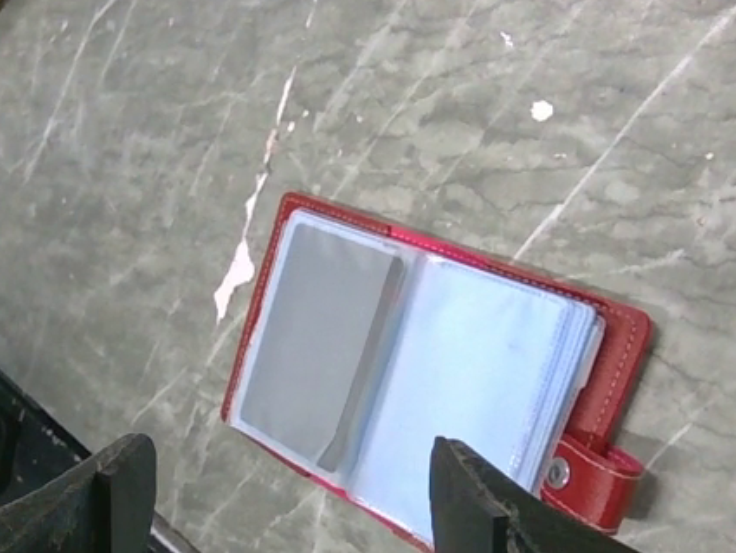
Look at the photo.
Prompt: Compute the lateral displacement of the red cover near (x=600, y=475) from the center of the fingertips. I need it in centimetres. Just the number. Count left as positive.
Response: -8.5

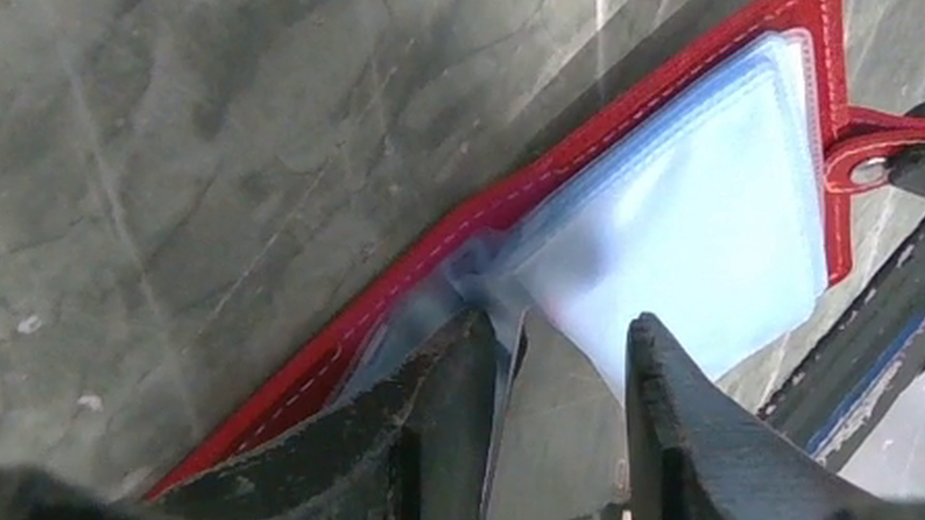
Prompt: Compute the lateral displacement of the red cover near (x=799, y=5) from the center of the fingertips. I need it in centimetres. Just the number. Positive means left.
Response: -4.1

